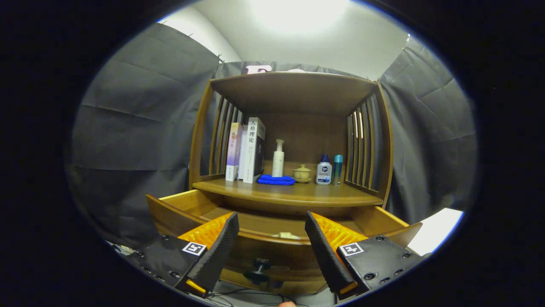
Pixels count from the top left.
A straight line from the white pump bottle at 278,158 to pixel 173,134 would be 760 millimeters long.
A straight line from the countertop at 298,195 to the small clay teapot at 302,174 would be 205 millimeters long.
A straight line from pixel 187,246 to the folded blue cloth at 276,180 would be 458 millimeters long.
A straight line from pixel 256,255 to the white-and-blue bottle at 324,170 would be 474 millimeters long.
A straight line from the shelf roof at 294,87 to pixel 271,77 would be 94 millimeters long.
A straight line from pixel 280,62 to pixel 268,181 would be 1651 millimeters long.
